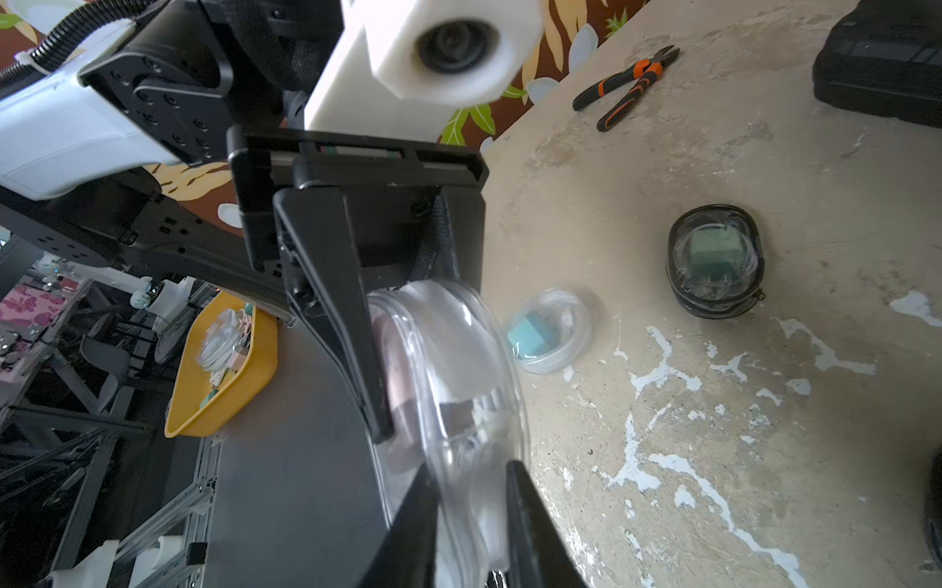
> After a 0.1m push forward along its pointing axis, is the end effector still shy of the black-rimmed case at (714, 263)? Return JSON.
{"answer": true}
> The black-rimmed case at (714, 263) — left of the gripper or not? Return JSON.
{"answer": false}
